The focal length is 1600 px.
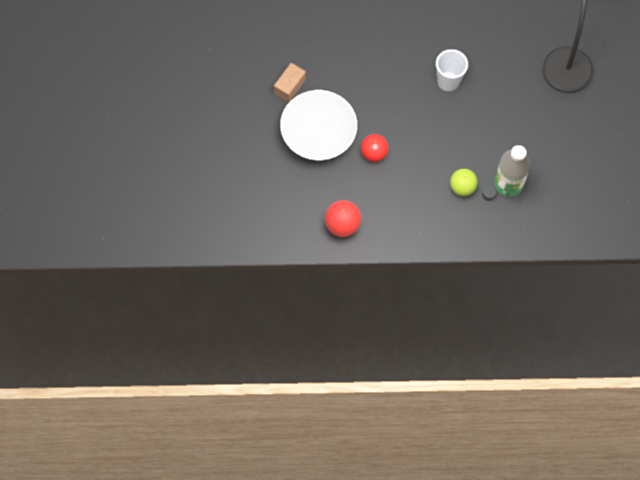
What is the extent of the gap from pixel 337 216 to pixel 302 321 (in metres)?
0.865

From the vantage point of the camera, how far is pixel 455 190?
3530 millimetres

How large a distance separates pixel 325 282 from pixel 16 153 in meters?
1.060

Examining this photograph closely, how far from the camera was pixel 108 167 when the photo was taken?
357.1 centimetres

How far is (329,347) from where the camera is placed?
13.964 feet

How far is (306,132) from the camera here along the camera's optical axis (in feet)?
11.828

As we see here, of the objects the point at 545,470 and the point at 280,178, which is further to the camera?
the point at 545,470

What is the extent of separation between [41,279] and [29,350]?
7.88 inches

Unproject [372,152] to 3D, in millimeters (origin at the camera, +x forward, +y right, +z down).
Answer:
(3542, 116, -193)

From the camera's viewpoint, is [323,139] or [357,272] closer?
[323,139]

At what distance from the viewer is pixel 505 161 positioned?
343.7 cm

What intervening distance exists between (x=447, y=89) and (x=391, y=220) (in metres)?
0.343

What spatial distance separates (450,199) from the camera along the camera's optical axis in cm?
355.7

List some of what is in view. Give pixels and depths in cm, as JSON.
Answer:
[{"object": "cup", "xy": [450, 69], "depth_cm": 365.4}, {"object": "bowl", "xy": [318, 125], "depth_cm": 361.2}]

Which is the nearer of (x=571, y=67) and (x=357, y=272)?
(x=571, y=67)

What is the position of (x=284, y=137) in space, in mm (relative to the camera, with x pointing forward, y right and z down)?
(3546, -79, -227)

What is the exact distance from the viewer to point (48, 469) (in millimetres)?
3835

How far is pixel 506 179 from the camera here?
3.469 meters
